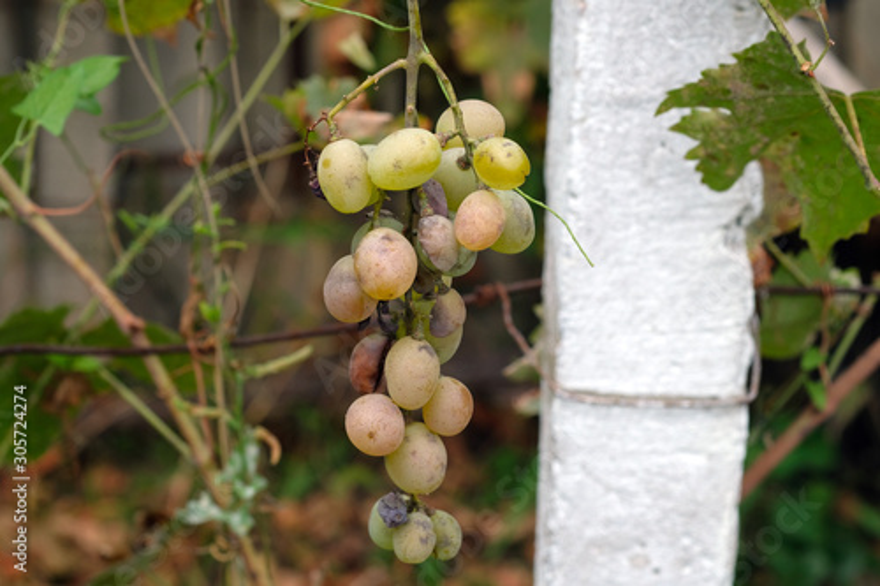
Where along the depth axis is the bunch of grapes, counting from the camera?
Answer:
18.2 inches
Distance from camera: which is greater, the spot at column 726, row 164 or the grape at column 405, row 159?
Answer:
the spot at column 726, row 164
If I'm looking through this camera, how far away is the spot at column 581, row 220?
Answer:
26.5 inches
